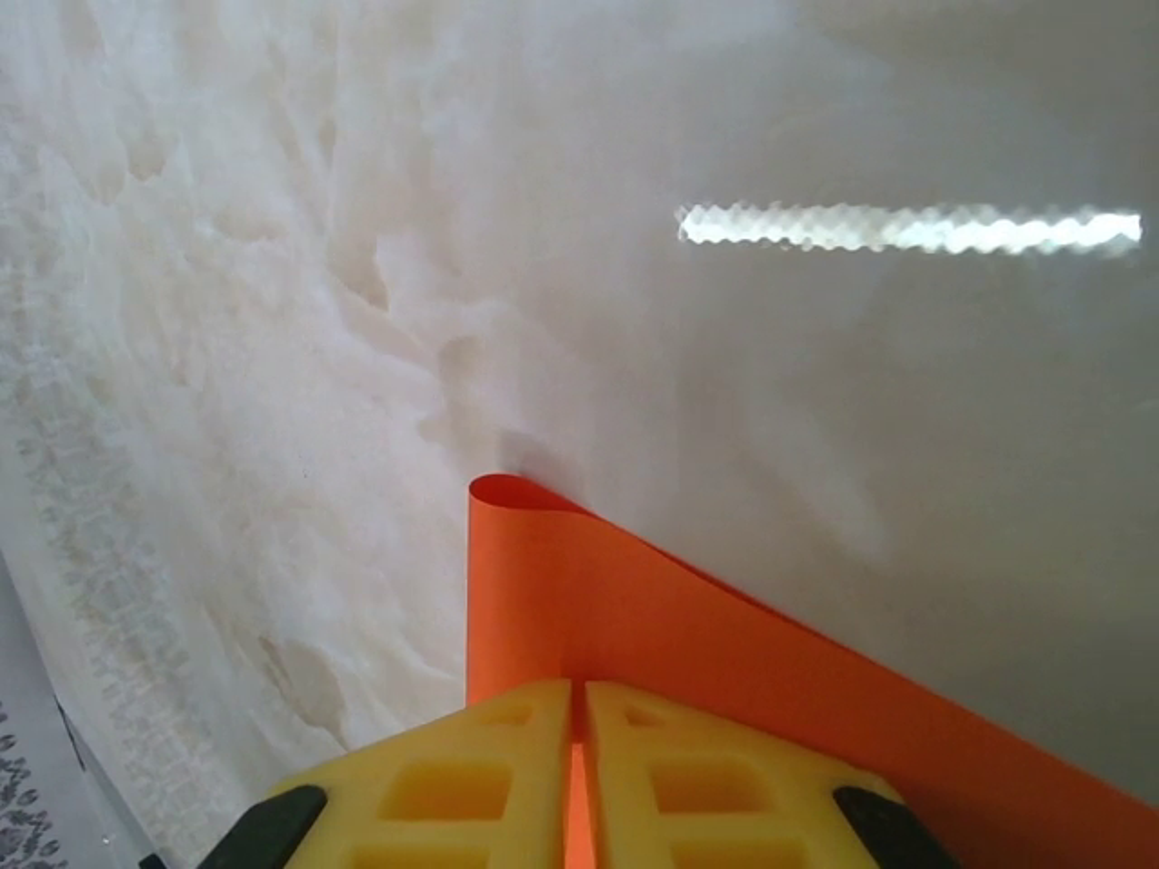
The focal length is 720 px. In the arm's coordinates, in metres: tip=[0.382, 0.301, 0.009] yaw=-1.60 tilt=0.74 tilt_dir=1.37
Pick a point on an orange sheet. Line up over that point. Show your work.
Orange sheet: at (573, 598)
Where the gripper would land: (594, 703)
Error right in the picture: about -0.001 m
Error up in the picture: about 0.017 m
Picture right, in the arm's axes = (cos(yaw), sin(yaw)) = (cos(-1.60), sin(-1.60)) = (-0.029, -1.000)
Picture up, in the arm's axes = (-sin(yaw), cos(yaw)) = (1.000, -0.029)
Move = error right * picture right + error up * picture up = -0.001 * (-0.029, -1.000) + 0.017 * (1.000, -0.029) = (0.017, 0.001) m
Goal = tip + move = (0.382, 0.301) + (0.017, 0.001) = (0.399, 0.302) m
Length of the move = sqrt(0.017^2 + 0.001^2) = 0.017 m
Lined up before moving (within 0.02 m)? 0.017 < 0.02, so yes
